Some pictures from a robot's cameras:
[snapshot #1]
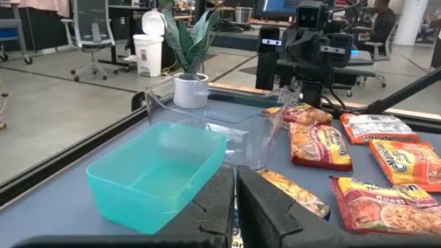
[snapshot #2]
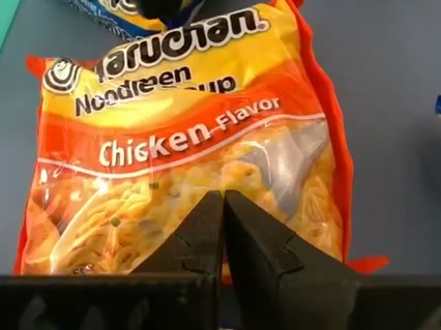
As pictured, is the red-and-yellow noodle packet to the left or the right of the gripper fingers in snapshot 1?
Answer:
Right
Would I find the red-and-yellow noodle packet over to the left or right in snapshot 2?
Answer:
Left
